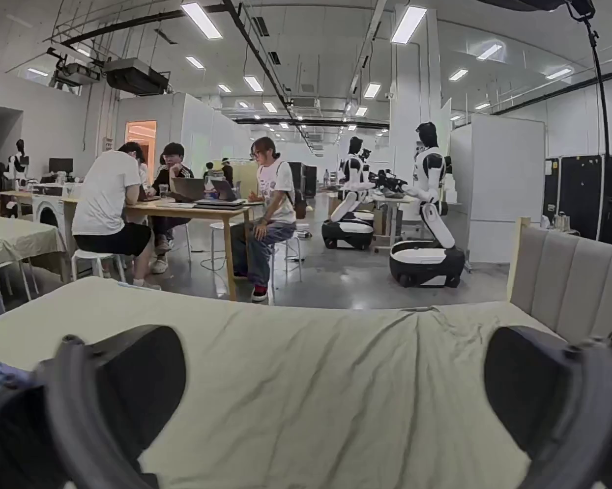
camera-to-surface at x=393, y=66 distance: 5.1 m
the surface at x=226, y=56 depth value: 6.3 m
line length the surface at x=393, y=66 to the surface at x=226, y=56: 4.6 m
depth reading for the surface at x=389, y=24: 5.0 m
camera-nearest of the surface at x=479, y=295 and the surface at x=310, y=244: the surface at x=479, y=295
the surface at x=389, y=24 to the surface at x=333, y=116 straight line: 3.4 m
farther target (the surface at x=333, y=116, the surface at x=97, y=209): the surface at x=333, y=116
